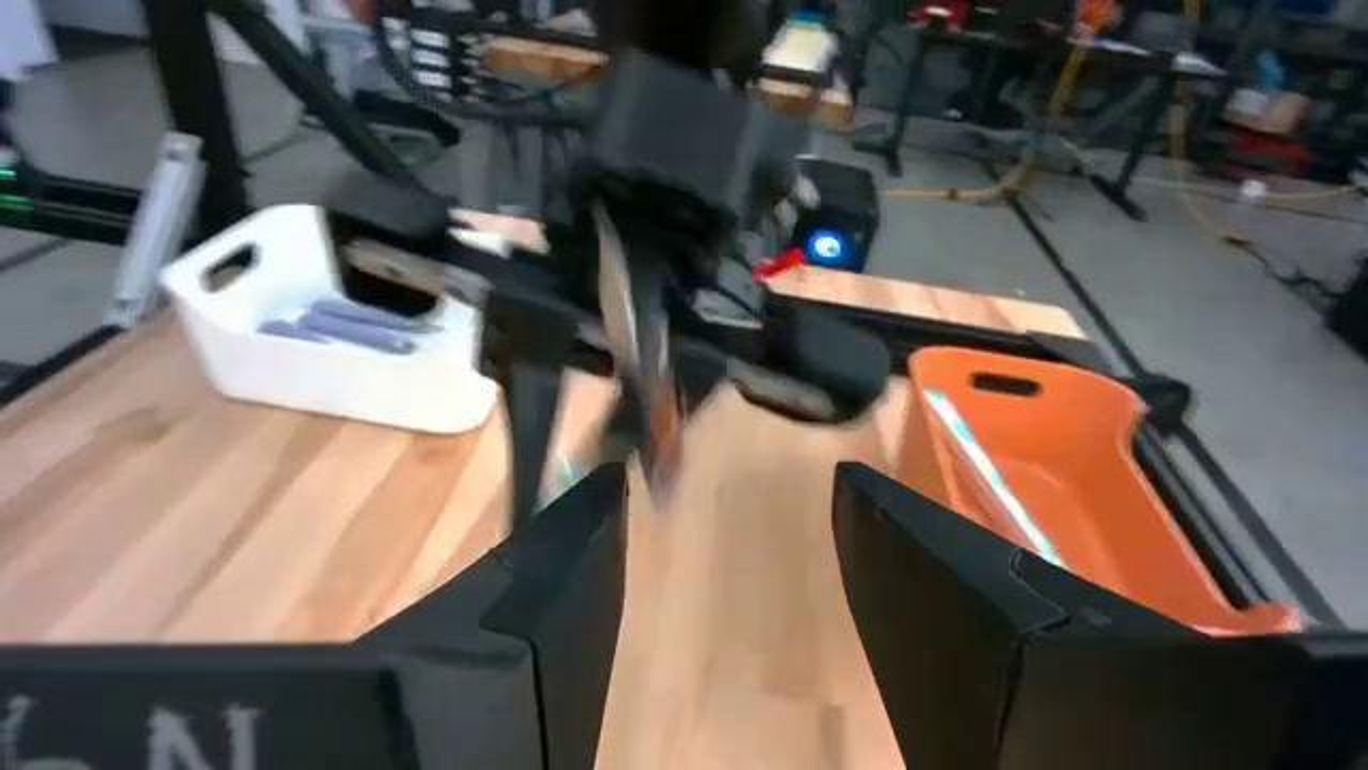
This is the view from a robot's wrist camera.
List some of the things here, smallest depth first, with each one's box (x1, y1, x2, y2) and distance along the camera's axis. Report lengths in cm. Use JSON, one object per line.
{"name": "white plastic bin", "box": [162, 205, 498, 434], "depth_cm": 41.7}
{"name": "orange plastic bin", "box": [900, 349, 1302, 635], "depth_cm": 45.4}
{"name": "black box with blue light", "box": [789, 156, 879, 274], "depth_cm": 189.5}

